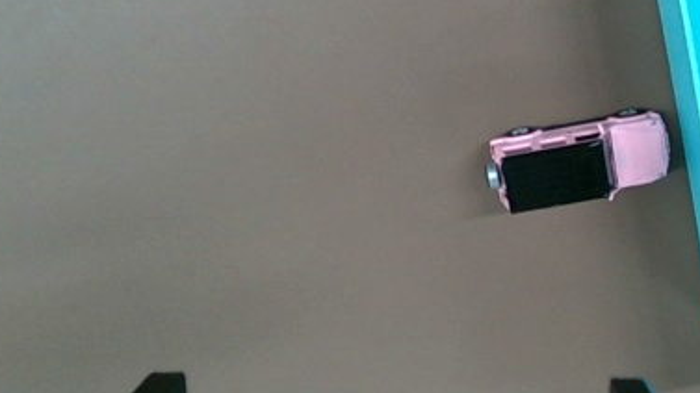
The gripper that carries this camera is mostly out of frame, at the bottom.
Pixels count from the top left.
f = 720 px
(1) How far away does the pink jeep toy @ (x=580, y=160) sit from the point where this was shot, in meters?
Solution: 0.502 metres
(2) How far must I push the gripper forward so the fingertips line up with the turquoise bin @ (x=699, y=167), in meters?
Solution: 0.322 metres
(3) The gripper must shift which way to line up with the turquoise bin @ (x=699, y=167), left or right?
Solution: Right
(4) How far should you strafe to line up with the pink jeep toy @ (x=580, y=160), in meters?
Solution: 0.103 metres right
